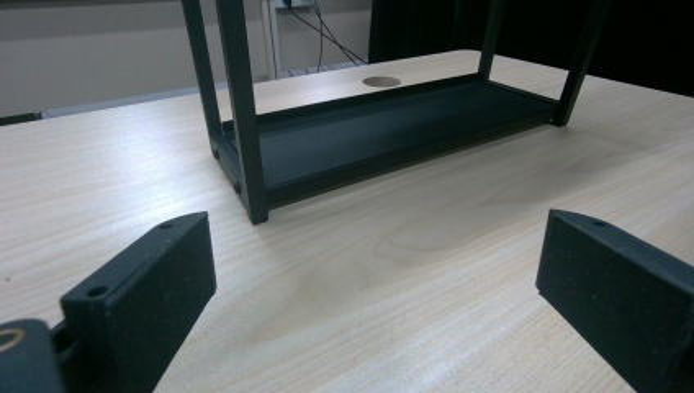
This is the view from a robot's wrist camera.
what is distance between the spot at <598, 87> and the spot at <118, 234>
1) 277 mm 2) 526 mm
2
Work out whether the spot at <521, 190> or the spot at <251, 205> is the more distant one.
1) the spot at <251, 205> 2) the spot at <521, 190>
2
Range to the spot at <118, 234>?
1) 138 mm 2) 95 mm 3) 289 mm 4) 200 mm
4
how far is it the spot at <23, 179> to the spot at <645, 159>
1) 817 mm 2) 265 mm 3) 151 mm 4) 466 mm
4
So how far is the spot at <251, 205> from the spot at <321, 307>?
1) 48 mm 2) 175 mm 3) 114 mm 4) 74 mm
4
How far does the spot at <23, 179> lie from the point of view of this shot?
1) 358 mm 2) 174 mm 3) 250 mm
3
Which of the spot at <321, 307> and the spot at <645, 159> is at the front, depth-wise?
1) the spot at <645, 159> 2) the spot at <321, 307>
2
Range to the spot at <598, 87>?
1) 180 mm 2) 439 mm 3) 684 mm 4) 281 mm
2
